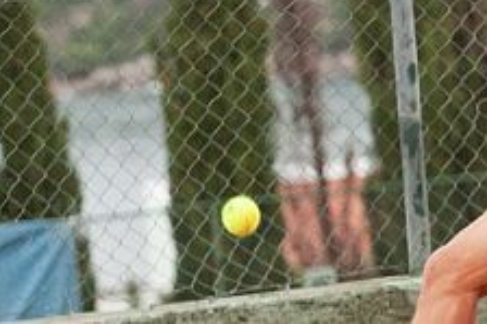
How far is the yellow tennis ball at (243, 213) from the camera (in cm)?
1301.6
